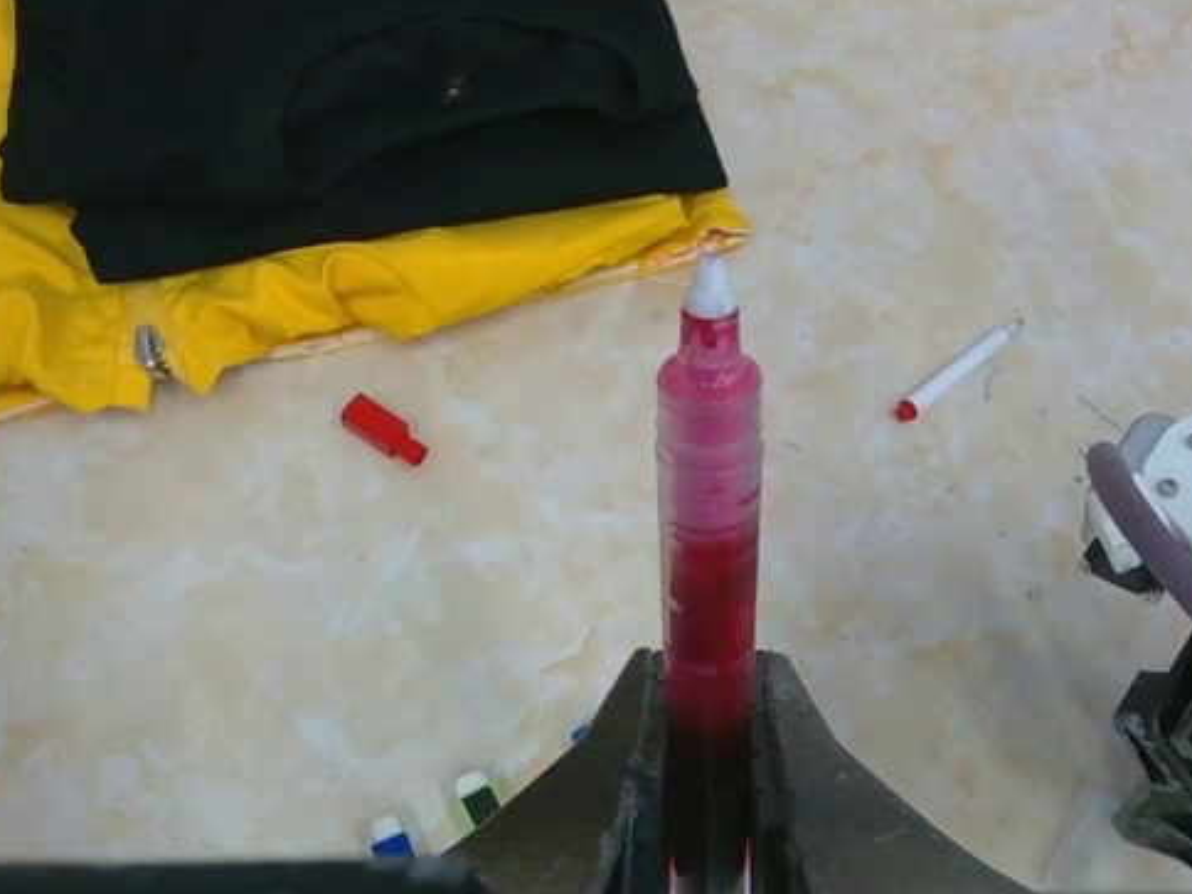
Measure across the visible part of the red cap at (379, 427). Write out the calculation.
True size ≈ 3.4 cm
Edges: (348, 406), (424, 457)
Size in pixels = sqrt((424 - 348)^2 + (457 - 406)^2) = 92 px
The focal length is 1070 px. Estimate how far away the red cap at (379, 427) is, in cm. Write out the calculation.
Distance = focal length * true size / size in pixels = 1070 * 3.4 / 92 = 39.5 cm
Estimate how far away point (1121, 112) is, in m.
0.58
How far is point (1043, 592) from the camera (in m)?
0.45
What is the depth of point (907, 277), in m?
0.50
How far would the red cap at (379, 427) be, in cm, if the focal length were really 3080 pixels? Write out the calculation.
Distance = focal length * true size / size in pixels = 3080 * 3.4 / 92 = 113.8 cm
